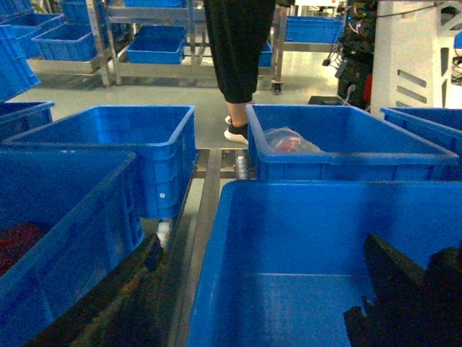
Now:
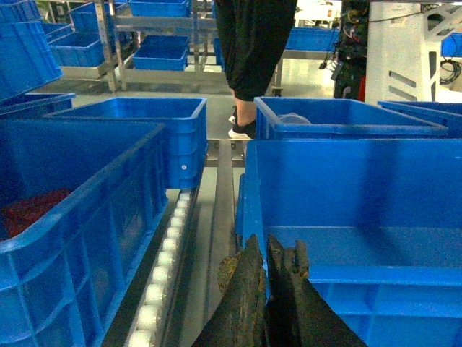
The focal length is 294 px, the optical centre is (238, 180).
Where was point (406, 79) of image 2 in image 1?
[415, 78]
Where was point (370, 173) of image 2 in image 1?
[366, 219]
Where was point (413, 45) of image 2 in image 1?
[424, 41]
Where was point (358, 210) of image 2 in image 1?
[352, 257]
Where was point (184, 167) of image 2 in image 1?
[162, 195]
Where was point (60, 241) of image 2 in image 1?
out of view
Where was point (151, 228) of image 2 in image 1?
hidden
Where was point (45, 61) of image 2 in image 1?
[17, 69]
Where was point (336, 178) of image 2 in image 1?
[327, 224]
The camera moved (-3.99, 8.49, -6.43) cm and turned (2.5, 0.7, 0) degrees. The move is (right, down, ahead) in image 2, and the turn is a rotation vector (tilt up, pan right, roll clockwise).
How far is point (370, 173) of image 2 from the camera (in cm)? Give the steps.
Same point in image 1: (366, 219)
Lens distortion: small
Without the rotation = (366, 219) rotated by (-2.5, -0.7, 0) degrees = (363, 232)
Shift in y = 232 − 173 = 59 px
Pixels from centre = 232 − 180 = 52 px
Depth = (focal length × move down − pixels from centre × move ahead) / shift = (294 × 8.49 − 52 × (-6.43)) / 59 = (2496.06 − (-334.36)) / 59 = 2830.42 / 59 = 48.0 cm
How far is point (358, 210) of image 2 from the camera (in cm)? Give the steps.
Same point in image 1: (352, 257)
Lens distortion: small
Without the rotation = (352, 257) rotated by (-2.5, -0.7, 0) degrees = (349, 270)
Shift in y = 270 − 210 = 60 px
Pixels from centre = 270 − 180 = 90 px
Depth = (focal length × move down − pixels from centre × move ahead) / shift = (294 × 8.49 − 90 × (-6.43)) / 60 = (2496.06 − (-578.7)) / 60 = 3074.76 / 60 = 51.2 cm
